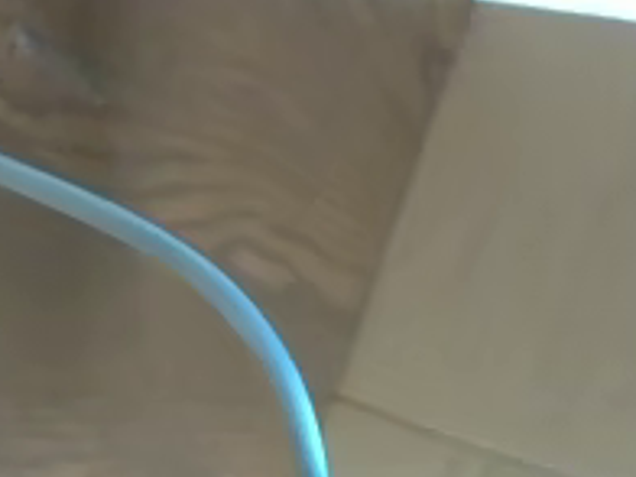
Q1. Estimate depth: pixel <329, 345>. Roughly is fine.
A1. About 92 centimetres.

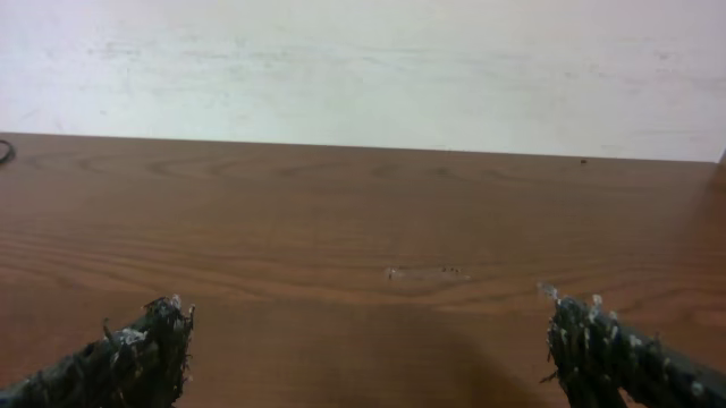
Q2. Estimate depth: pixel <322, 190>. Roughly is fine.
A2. About 49 centimetres.

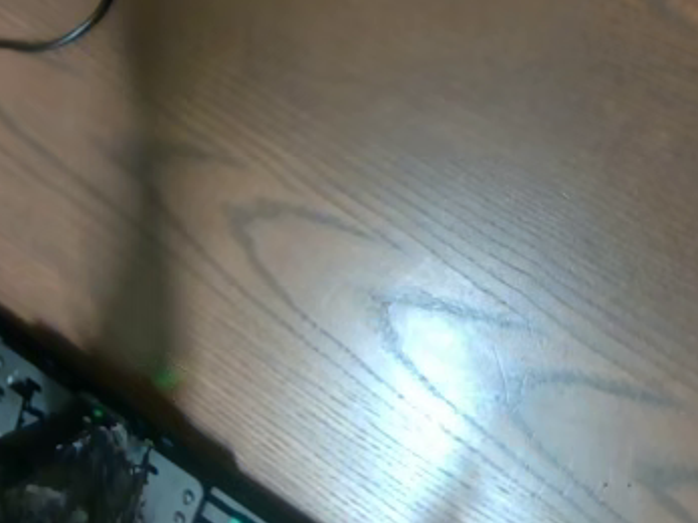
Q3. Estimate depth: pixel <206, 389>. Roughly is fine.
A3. About 48 centimetres.

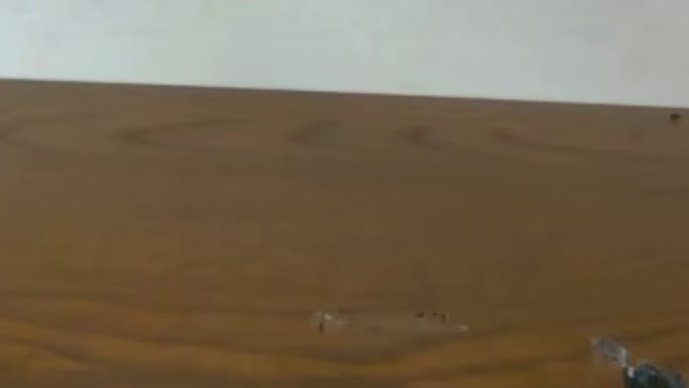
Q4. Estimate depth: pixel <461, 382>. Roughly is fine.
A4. About 33 centimetres.

